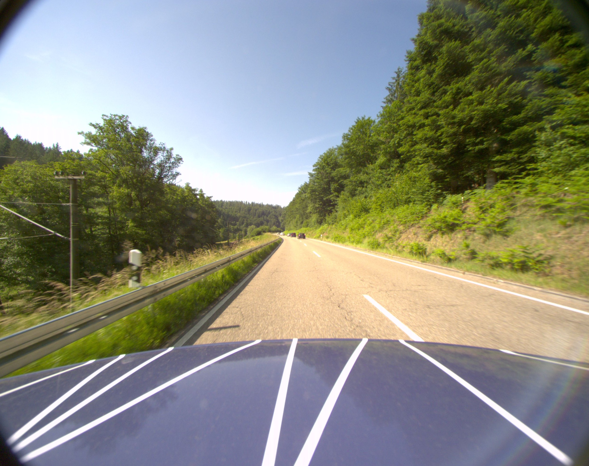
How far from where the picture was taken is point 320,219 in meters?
70.5

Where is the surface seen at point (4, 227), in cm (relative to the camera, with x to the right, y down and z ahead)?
(-3180, -86, 2262)

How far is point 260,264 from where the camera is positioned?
11360 mm

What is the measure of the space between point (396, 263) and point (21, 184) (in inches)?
1663

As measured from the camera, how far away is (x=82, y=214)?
93.8 feet

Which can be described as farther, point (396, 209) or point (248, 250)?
point (396, 209)

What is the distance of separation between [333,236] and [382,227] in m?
12.7

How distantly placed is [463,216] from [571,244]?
153 inches

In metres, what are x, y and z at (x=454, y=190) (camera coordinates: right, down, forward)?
(13.24, -3.73, 17.25)

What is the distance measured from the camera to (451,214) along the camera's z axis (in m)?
9.25

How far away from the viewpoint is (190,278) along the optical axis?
181 inches

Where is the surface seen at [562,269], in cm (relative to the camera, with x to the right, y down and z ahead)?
(650, 83, 504)

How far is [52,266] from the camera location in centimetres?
2322

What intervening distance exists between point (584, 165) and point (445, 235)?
178 inches

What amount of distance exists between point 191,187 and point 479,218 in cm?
7728

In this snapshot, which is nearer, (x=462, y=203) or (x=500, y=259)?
(x=500, y=259)

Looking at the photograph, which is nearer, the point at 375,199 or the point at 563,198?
the point at 563,198

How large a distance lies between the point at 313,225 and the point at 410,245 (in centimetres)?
6117

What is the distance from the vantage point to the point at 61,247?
25.6 meters

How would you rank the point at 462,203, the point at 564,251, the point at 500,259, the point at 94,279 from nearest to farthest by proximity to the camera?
the point at 564,251, the point at 500,259, the point at 462,203, the point at 94,279

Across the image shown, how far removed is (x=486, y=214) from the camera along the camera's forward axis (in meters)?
8.72

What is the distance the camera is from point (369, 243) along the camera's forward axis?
16.2 meters

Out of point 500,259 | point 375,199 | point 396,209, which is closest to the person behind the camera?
point 500,259
